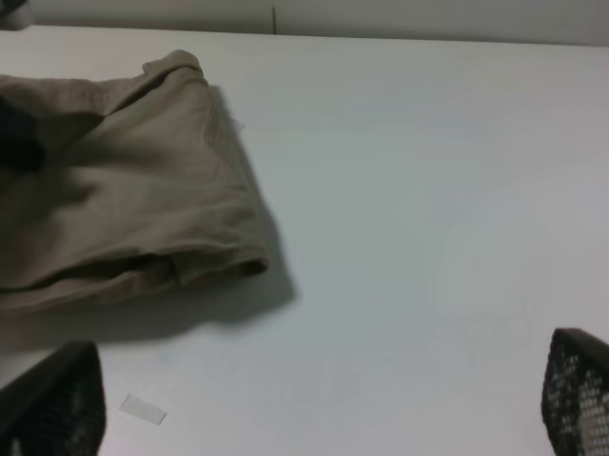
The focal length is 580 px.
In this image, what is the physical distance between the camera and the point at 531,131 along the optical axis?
571 mm

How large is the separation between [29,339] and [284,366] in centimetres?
18.5

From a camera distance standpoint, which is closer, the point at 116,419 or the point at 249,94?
the point at 116,419

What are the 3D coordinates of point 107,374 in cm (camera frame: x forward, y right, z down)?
(40.5, -13.8, 10.1)

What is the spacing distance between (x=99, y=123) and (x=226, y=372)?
255mm

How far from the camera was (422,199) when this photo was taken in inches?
20.15

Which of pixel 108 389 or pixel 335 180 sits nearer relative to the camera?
pixel 108 389

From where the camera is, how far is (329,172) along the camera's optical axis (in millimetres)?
532

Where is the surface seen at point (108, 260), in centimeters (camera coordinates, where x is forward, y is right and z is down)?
(40.5, -13.8, 2.2)

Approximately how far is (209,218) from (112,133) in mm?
157

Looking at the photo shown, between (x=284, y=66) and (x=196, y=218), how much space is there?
289 millimetres

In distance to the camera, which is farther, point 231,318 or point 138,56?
point 138,56

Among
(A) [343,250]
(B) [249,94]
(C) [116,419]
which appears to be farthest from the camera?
(B) [249,94]

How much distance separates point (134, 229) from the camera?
0.423 meters

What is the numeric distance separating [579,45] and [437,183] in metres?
0.293

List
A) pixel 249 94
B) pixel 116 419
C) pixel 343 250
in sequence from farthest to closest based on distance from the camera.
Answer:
pixel 249 94 → pixel 343 250 → pixel 116 419

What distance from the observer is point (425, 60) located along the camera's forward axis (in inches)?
25.37

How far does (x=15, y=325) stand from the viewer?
42.9 centimetres

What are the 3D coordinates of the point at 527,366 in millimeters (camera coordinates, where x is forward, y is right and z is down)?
(412, 156, 97)

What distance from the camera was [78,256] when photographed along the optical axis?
1.337 ft

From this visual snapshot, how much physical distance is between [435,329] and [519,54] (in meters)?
0.376

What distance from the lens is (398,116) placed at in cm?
58.3

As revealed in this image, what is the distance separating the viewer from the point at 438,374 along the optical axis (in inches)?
16.05
